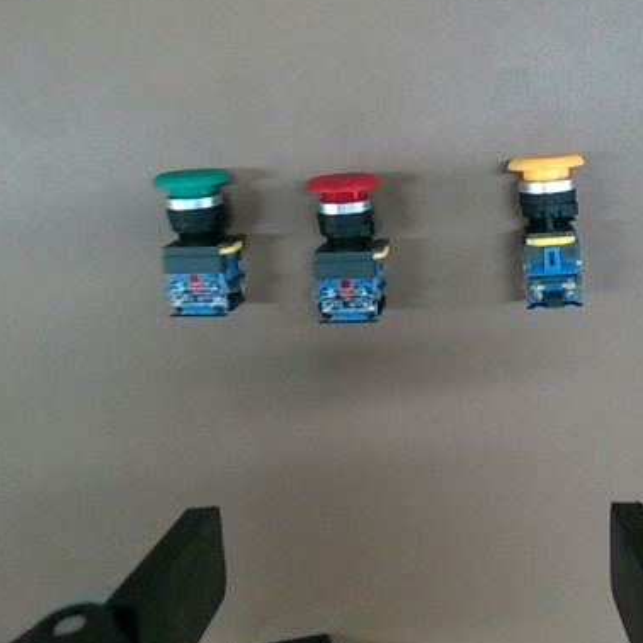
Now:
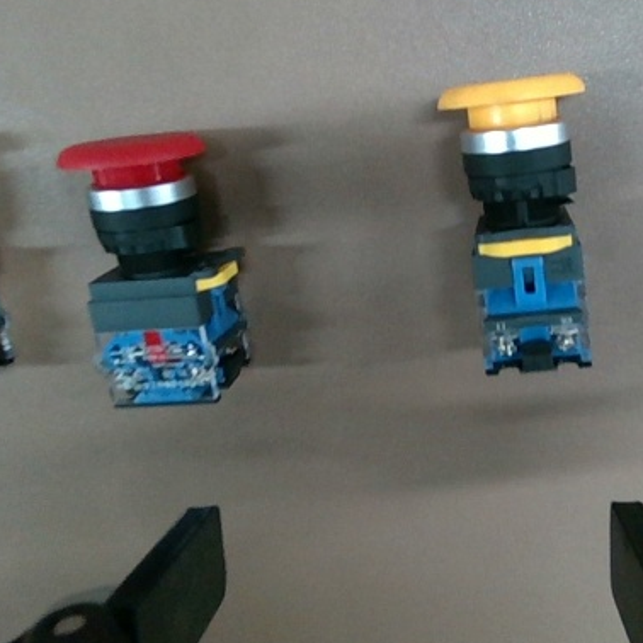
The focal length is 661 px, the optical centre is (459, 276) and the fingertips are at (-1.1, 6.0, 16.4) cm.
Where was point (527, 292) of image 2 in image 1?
[551, 265]
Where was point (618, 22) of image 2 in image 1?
[603, 127]
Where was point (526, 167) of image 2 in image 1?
[552, 201]
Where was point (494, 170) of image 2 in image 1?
[535, 202]
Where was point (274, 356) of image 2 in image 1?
[400, 302]
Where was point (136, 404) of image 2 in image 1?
[331, 321]
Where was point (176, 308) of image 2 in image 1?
[362, 267]
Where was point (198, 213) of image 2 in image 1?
[372, 218]
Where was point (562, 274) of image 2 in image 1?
[568, 256]
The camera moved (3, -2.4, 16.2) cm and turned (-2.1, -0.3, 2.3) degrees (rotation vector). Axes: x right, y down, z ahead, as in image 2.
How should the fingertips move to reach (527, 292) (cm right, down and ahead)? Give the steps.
Same point in image 1: (551, 265)
Lens distortion: small
With the camera's turn undone = (551, 265) rotated by (2.1, 0.3, -2.3) degrees = (554, 237)
Parallax in y = 237 - 292 = -55 px
Pixels from centre = 237 - 276 = -39 px
Depth = (focal length × move down - pixels from centre × move ahead) / parallax = (661 × (-2.4) - (-39) × 16.2) / (-55) = (-1586.4 - (-631.8)) / (-55) = -954.6 / (-55) = 17.4 cm
Right of the camera = (x - centre x) × depth / focal length = (527 - 459) × 17.4 / 661 = 1.8 cm
Down from the camera = (y - centre y) × depth / focal length = (292 - 276) × 17.4 / 661 = 0.4 cm
Offset = (right, down, depth) - fingertips = (1.8, 0.4, 17.4) - (-1.1, 6.0, 16.4) = (2.9, -5.6, 1.0) cm
Between the fingers? no
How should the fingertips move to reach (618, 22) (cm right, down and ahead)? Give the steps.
Same point in image 1: (603, 127)
Lens distortion: small
With the camera's turn undone = (603, 127) rotated by (2.1, 0.3, -2.3) degrees = (601, 95)
Parallax in y = 95 - 22 = 73 px
Pixels from centre = 95 - 276 = -181 px
Depth = (focal length × move down - pixels from centre × move ahead) / parallax = (661 × (-2.4) - (-181) × 16.2) / 73 = (-1586.4 - (-2932.2)) / 73 = 1345.8 / 73 = 18.4 cm
Right of the camera = (x - centre x) × depth / focal length = (618 - 459) × 18.4 / 661 = 4.4 cm
Down from the camera = (y - centre y) × depth / focal length = (22 - 276) × 18.4 / 661 = -7.1 cm
Offset = (right, down, depth) - fingertips = (4.4, -7.1, 18.4) - (-1.1, 6.0, 16.4) = (5.5, -13.1, 2.0) cm
Between the fingers? no
